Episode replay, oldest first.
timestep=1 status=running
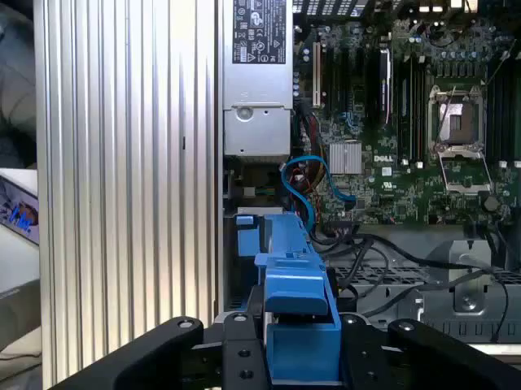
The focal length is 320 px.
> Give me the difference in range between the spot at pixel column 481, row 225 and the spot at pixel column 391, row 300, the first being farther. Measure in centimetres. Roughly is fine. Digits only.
8
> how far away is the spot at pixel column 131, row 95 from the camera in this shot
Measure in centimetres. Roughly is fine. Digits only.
47
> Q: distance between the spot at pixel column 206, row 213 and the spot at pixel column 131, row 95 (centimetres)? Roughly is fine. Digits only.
20
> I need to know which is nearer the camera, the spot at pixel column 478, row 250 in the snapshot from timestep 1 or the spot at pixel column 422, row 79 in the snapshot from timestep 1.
spot at pixel column 478, row 250 in the snapshot from timestep 1
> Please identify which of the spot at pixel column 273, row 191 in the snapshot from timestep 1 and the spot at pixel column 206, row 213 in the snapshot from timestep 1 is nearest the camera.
spot at pixel column 273, row 191 in the snapshot from timestep 1
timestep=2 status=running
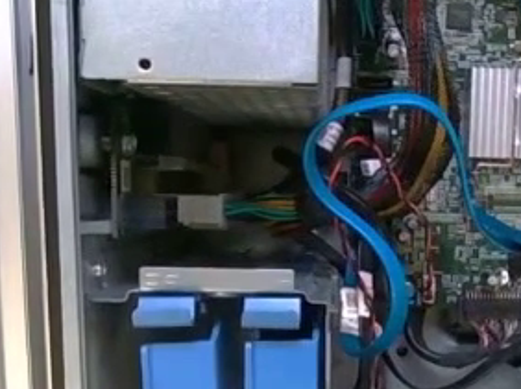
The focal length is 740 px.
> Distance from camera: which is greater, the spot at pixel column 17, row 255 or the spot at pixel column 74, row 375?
spot at pixel column 17, row 255
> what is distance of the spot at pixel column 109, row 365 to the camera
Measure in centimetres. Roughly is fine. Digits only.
23
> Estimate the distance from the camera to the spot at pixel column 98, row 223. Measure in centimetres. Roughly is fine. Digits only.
22
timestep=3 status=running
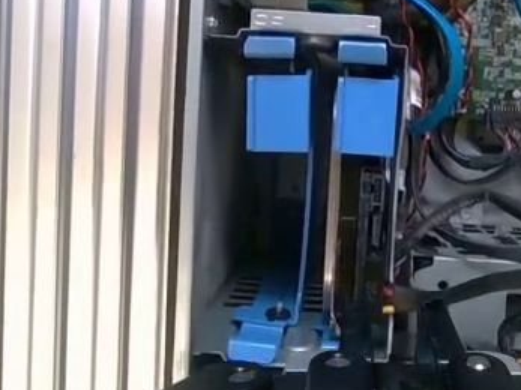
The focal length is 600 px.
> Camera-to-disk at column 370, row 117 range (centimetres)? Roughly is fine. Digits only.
20
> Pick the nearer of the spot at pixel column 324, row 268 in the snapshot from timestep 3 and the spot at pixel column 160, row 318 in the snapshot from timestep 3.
spot at pixel column 324, row 268 in the snapshot from timestep 3
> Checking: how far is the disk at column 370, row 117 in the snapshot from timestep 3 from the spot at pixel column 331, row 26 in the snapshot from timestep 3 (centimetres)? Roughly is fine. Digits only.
3
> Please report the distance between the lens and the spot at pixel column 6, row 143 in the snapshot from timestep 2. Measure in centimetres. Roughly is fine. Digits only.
38
